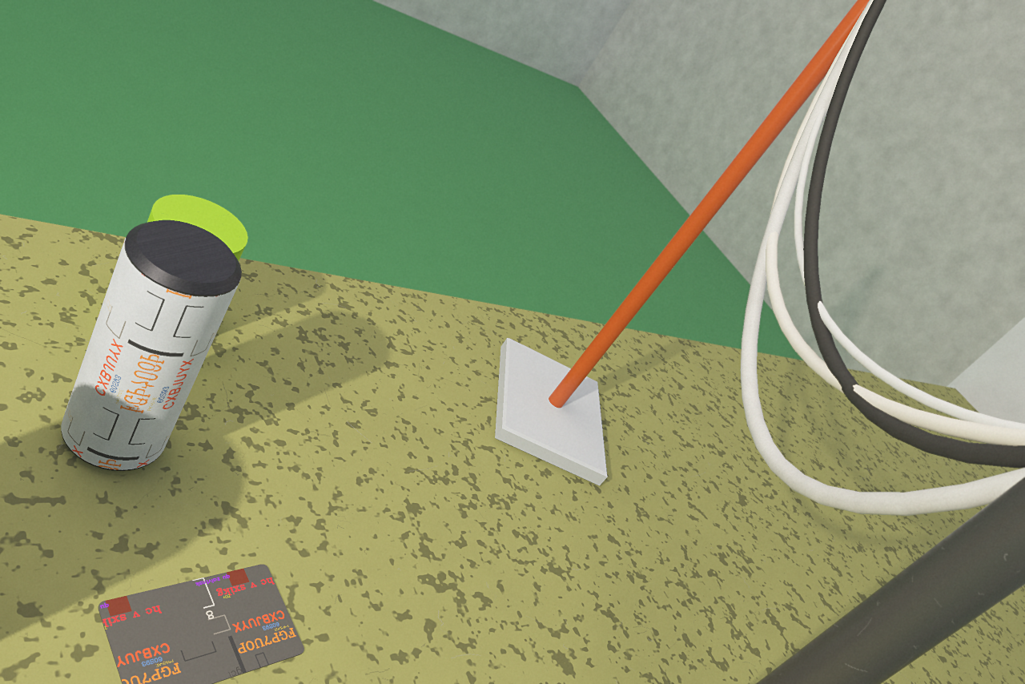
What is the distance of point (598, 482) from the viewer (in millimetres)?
645

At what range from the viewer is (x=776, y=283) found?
1.476ft

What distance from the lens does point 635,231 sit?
3.091m

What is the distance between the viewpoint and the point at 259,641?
403 millimetres

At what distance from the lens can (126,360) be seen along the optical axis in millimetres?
384

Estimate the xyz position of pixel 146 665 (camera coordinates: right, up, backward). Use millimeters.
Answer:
(-165, -146, -367)

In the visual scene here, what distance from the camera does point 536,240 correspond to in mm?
2551

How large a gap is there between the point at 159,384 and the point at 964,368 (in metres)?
2.823

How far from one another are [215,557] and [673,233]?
3051 millimetres

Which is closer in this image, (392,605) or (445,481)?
(392,605)

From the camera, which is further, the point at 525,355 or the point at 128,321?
the point at 525,355

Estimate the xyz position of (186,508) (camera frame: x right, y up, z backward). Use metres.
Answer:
(-0.175, -0.090, -0.438)

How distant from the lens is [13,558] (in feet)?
1.219

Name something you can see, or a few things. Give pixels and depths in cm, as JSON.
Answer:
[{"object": "can", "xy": [149, 343], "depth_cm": 37.9}]

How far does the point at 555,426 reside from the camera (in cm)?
65.2

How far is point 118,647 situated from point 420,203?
202.3 centimetres

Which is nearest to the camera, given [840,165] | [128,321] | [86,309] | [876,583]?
[128,321]

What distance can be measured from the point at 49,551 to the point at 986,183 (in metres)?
2.979
